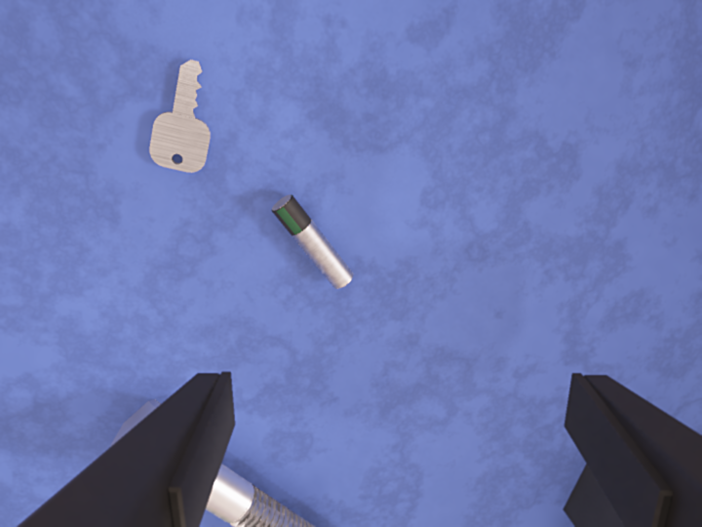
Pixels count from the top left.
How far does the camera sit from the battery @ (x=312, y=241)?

0.214 meters

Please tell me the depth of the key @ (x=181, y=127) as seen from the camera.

0.194 meters

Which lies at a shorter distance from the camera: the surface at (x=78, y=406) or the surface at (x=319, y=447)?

the surface at (x=78, y=406)

